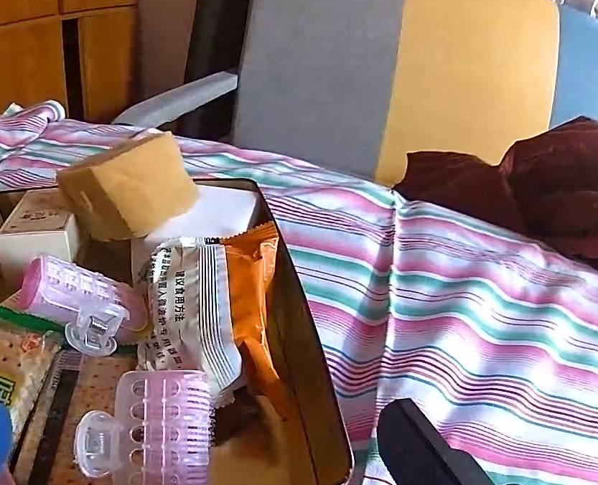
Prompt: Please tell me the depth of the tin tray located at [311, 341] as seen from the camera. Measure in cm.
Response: 21.6 centimetres

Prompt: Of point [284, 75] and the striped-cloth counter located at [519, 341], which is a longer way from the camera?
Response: Point [284, 75]

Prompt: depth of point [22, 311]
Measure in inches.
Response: 7.5 inches

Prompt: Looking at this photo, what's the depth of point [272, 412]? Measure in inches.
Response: 9.0 inches

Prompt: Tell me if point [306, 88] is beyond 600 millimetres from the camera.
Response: Yes

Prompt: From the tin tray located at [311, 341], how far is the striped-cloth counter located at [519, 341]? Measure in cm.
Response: 20.2 centimetres

